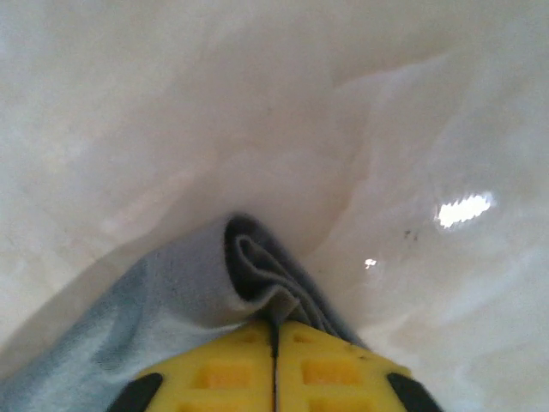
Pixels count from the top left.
Which one is closer up, point [199, 337] or point [392, 43]? Tell me briefly. -> point [392, 43]
For point [374, 390] and the cloth located at [184, 292], which is farther from the camera? Tell me briefly. -> Looks like the cloth located at [184, 292].
So how far away from us is point [199, 192] in this picture? Tell me briefly. -> The depth is 8.0 cm.
